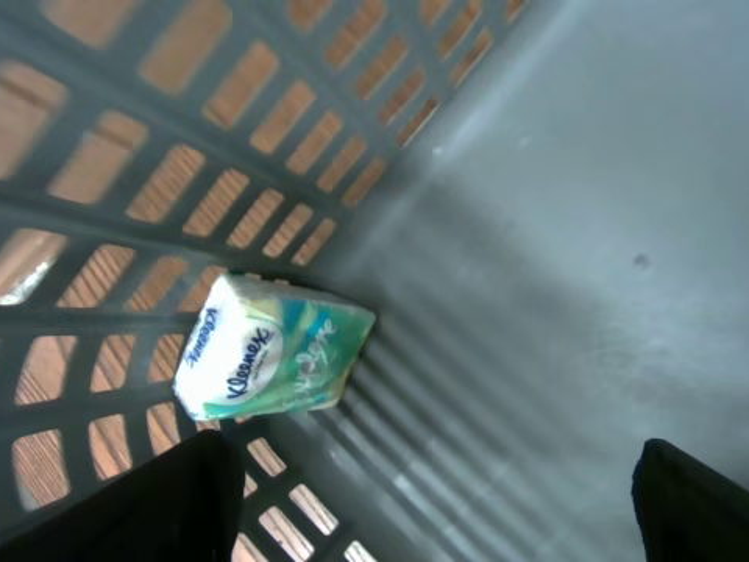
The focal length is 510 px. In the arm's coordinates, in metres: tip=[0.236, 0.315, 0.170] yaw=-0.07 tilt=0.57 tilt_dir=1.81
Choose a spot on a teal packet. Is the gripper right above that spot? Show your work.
Teal packet: pixel (278, 336)
Going straight down, the gripper lands at: (491, 379)
Gap right in the picture ≈ -0.078 m
Gap up in the picture ≈ 0.021 m
Picture right, in the arm's axes = (cos(yaw), sin(yaw)) = (cos(-0.07), sin(-0.07)) = (0.998, -0.070)
Picture up, in the arm's axes = (-sin(yaw), cos(yaw)) = (0.070, 0.998)
Move = gap right · picture right + gap up · picture up = -0.078 · (0.998, -0.070) + 0.021 · (0.070, 0.998) = (-0.076, 0.026) m
Goal = tip + move = (0.236, 0.315) + (-0.076, 0.026) = (0.160, 0.341) m
Distance to move = √((-0.076)² + 0.026²) = 0.080 m
Lined up (within 0.02 m)? 0.080 ≥ 0.02, so no
